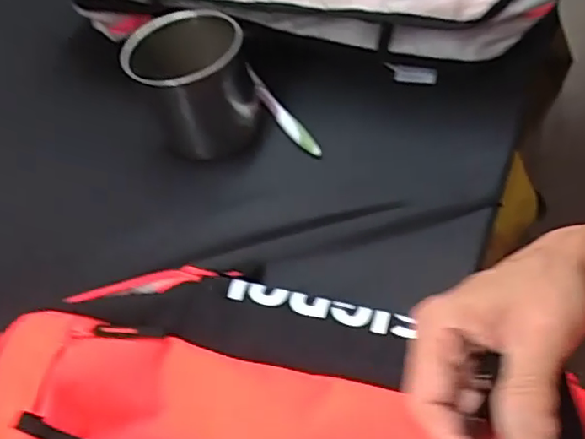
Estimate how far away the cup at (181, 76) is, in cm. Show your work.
Edge pixels: (189, 9), (190, 160)
Actual size ≈ 14.3 cm
Size in pixels = √((190 − 189)² + (160 − 9)²) = 151 px
Focal length ≈ 600 px
Depth = focal length × actual size / size in pixels = 600 × 14.3 / 151 = 56.8 cm
